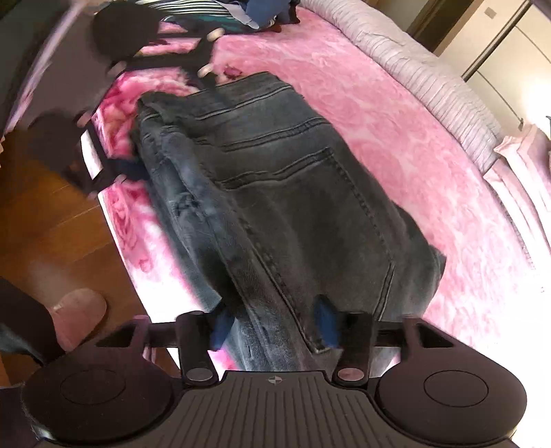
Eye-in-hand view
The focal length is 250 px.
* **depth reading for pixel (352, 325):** 8.4 cm
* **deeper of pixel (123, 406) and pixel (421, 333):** Pixel (421, 333)
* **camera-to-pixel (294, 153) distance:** 23.3 cm
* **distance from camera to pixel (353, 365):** 6.0 cm
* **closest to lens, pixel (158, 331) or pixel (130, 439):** Pixel (130, 439)
